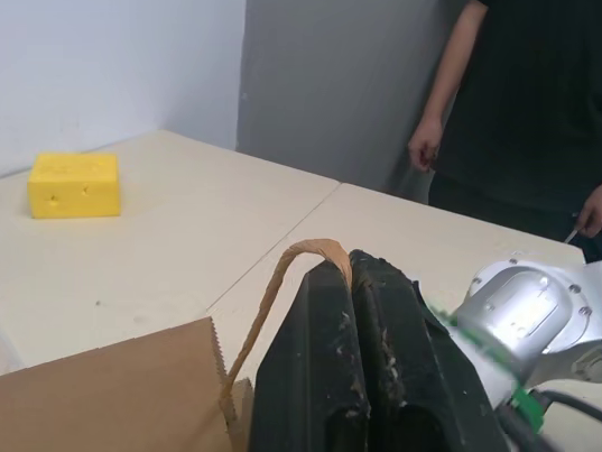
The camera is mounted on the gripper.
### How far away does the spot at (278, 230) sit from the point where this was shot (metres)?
Approximately 0.584 m.

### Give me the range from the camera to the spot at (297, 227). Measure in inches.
Approximately 23.6 in.

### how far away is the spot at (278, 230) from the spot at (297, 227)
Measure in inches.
Approximately 1.2 in.

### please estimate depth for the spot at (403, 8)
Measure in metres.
Approximately 0.925 m.

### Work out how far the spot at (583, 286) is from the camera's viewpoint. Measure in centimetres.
Approximately 22.8 cm.

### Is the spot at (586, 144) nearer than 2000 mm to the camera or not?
Yes.

